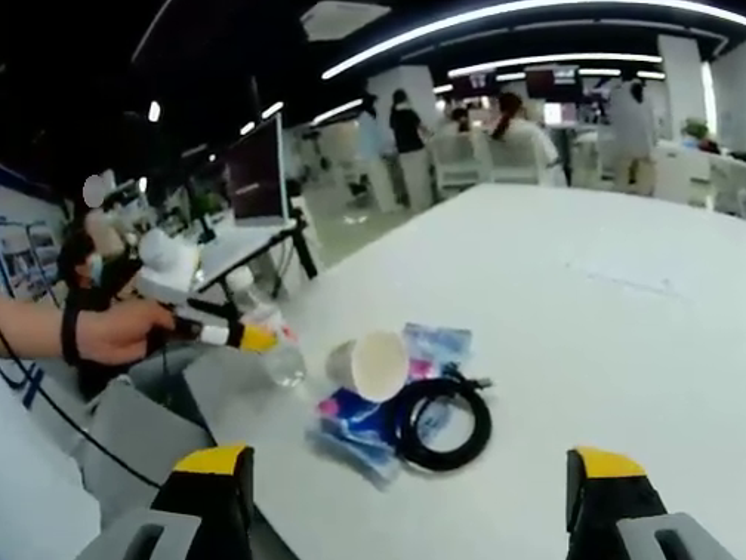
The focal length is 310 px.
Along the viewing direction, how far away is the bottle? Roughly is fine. approximately 39 cm
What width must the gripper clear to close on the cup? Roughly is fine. approximately 6 cm
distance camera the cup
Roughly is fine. approximately 30 cm
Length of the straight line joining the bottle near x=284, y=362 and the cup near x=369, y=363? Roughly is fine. approximately 15 cm
